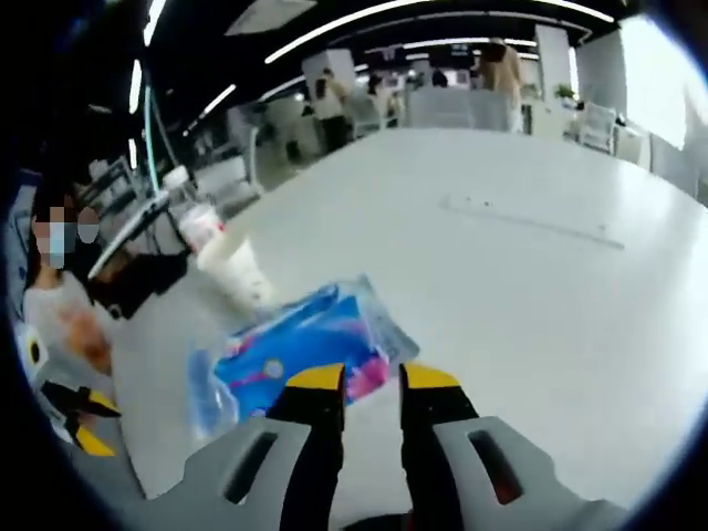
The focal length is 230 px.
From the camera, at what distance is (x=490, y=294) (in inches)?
7.55

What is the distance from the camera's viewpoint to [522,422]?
102mm

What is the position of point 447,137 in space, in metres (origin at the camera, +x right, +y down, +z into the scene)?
(0.258, -0.378, 0.626)

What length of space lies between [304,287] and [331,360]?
4.61 inches

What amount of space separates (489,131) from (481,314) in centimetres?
76.8

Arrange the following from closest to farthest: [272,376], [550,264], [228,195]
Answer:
[272,376] → [550,264] → [228,195]

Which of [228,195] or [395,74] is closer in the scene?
[228,195]

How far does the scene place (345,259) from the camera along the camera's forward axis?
27.9cm

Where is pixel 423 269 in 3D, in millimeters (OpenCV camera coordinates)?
(61, 10, 238)

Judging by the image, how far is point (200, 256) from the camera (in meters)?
0.21

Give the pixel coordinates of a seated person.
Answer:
(66, 310)

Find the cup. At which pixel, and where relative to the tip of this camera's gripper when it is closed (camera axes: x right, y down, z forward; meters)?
[238,271], offset (-0.131, -0.044, 0.074)

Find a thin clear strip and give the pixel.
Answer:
(531, 221)

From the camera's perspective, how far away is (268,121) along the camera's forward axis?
3205 mm

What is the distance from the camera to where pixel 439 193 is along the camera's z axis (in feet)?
1.17

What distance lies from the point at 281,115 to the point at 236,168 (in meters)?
2.25

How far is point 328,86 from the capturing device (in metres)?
2.53

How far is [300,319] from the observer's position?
166 millimetres

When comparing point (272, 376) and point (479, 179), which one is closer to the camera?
point (272, 376)

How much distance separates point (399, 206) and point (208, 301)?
1.039 ft
